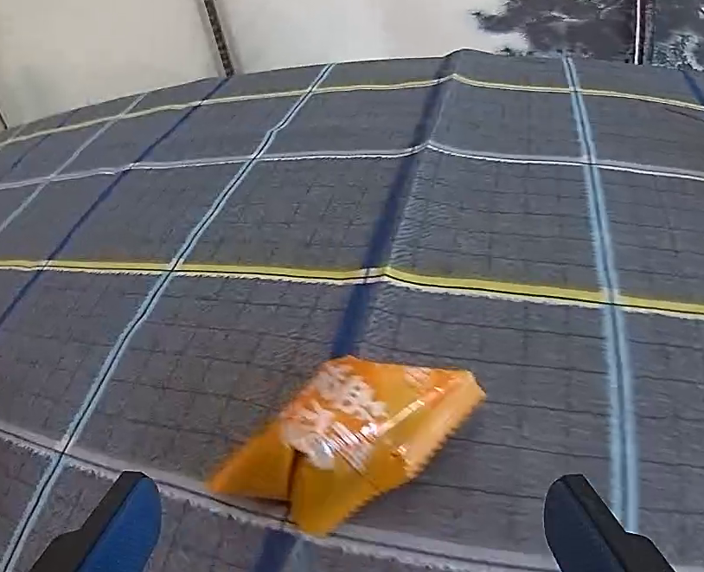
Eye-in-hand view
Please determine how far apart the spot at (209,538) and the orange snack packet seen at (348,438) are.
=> 2.5 in
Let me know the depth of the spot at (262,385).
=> It's roughly 7.7 in from the lens.
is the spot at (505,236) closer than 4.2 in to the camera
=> Nope.
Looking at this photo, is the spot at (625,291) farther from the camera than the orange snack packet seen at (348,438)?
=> Yep.
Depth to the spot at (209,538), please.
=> I'd say 6.0 in.
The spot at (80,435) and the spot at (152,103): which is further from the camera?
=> The spot at (152,103) is more distant.
